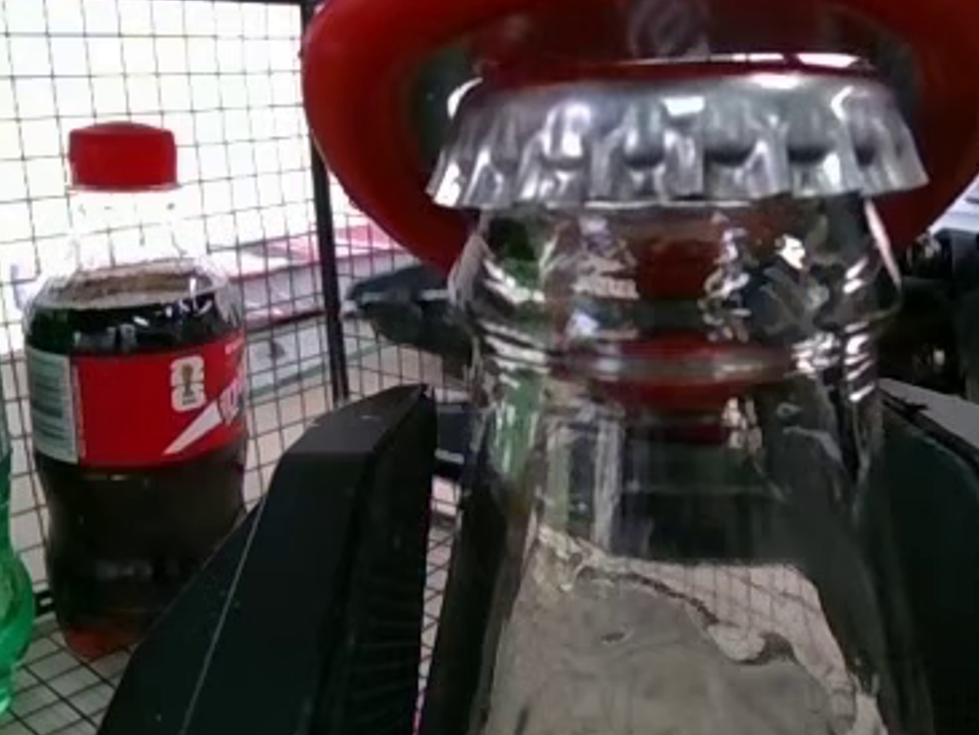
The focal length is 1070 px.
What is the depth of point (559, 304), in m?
0.07
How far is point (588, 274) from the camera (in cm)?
7.1
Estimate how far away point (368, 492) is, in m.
0.08
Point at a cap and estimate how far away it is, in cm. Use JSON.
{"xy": [677, 143], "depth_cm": 6.6}
